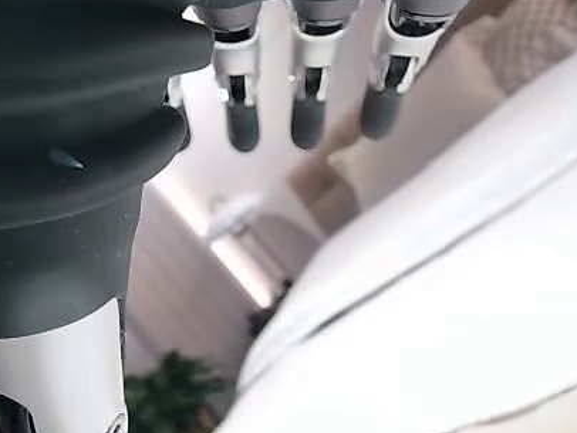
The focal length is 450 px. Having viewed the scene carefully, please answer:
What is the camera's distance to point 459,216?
2.624 ft

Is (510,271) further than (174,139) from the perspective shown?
Yes

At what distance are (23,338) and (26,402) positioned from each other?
0.012m

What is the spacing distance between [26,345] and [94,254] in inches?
0.66

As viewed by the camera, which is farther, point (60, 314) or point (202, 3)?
point (202, 3)

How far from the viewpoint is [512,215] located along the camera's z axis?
0.646m

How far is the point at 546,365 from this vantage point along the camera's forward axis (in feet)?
1.123

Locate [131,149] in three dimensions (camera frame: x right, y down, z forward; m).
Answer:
(-0.021, -0.009, 0.060)

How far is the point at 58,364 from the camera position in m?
0.065

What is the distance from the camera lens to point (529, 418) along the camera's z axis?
310 millimetres

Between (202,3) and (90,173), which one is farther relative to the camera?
(202,3)

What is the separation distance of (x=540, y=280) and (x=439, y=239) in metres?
0.349

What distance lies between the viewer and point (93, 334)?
68mm

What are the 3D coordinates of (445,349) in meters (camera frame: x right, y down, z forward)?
(0.155, 0.134, 0.455)

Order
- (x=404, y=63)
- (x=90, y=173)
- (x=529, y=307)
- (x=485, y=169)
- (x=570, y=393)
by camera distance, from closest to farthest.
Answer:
(x=90, y=173) → (x=404, y=63) → (x=570, y=393) → (x=529, y=307) → (x=485, y=169)

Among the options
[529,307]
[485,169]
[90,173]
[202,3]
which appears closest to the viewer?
[90,173]

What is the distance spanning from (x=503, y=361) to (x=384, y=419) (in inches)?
4.78

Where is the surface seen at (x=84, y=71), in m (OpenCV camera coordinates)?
(-0.023, -0.016, 0.050)

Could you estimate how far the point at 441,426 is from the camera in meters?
0.362

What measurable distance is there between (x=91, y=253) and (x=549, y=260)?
495 millimetres

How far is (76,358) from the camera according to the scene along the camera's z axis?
0.218ft

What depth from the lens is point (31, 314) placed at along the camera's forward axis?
0.197 ft

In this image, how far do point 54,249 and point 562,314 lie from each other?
0.417 m
